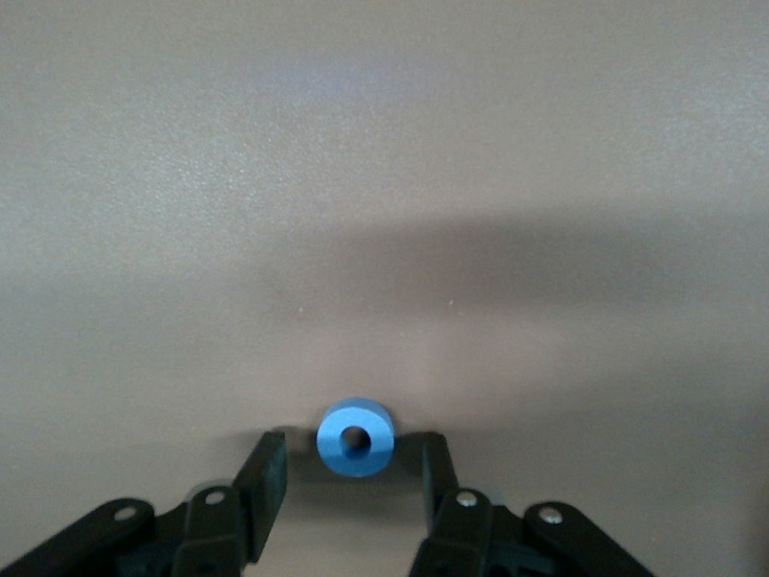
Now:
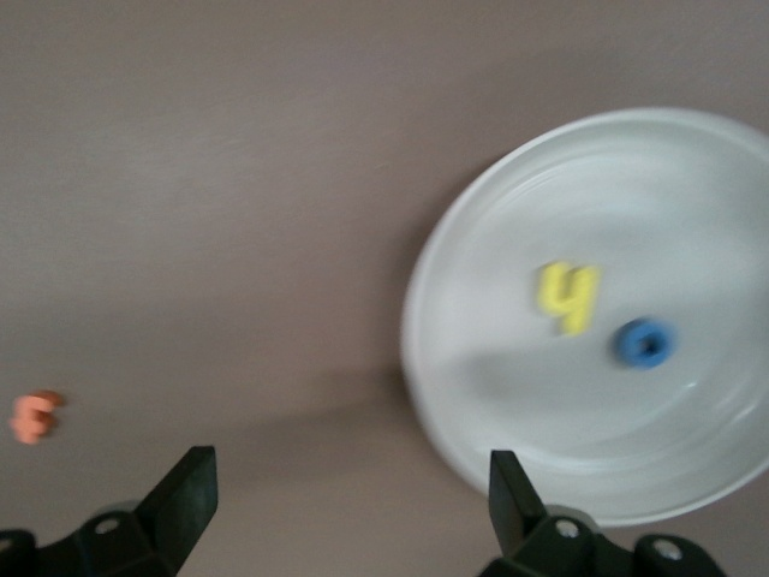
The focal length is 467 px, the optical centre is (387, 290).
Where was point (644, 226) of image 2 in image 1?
out of view
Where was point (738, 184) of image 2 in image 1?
out of view
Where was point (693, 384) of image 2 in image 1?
out of view
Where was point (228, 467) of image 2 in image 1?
out of view
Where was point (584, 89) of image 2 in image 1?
out of view
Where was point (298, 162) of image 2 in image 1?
[707, 273]
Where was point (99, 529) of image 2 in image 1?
on the gripper
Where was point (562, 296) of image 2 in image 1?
out of view
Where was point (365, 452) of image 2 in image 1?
out of view
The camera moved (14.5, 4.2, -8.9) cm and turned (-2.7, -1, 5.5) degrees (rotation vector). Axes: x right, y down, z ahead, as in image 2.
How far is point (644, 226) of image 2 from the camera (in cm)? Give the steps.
Same point in image 1: out of view, so can't triangulate
Depth by eye ≈ 22.3 cm
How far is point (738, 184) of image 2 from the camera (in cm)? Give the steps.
Same point in image 1: out of view, so can't triangulate
Depth by eye ≈ 20.8 cm
